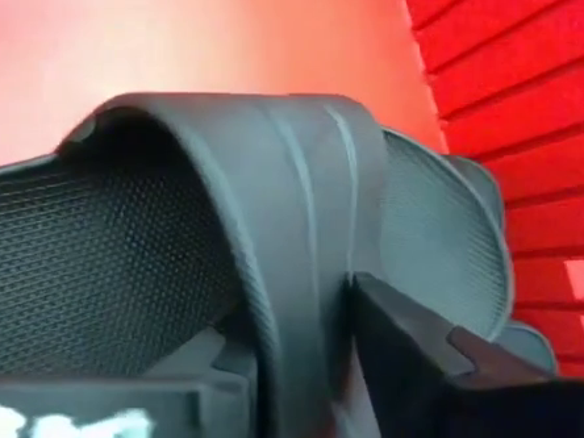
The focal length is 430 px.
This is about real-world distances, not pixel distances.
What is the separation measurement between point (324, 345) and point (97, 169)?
85 mm

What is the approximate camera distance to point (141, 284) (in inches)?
5.15

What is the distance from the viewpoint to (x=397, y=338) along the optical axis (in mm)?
75

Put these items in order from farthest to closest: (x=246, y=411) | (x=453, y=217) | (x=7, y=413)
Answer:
(x=453, y=217) → (x=246, y=411) → (x=7, y=413)

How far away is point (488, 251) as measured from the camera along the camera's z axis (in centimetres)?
18.1

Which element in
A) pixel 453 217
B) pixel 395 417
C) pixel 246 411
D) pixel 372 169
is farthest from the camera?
pixel 453 217

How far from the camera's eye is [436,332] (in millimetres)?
73

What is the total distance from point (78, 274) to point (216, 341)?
0.258ft

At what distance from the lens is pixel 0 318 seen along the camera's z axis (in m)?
0.118

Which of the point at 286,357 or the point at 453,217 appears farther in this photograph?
the point at 453,217

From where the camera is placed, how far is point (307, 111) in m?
0.103

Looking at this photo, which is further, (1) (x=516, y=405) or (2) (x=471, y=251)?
(2) (x=471, y=251)

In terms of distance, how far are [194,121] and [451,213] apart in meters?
0.131

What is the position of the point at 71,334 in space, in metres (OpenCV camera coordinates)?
(-0.066, 0.035, 0.125)

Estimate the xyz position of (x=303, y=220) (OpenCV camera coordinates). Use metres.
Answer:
(0.002, 0.000, 0.091)

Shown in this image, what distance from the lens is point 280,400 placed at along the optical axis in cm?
7.8

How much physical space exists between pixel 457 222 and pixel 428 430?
0.127 metres

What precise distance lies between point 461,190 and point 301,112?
4.14 inches

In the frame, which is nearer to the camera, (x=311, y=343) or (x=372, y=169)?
(x=311, y=343)

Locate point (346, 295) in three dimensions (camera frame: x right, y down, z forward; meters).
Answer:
(0.013, 0.018, 0.100)

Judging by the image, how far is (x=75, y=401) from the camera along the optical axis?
3.4cm

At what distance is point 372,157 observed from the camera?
0.119m
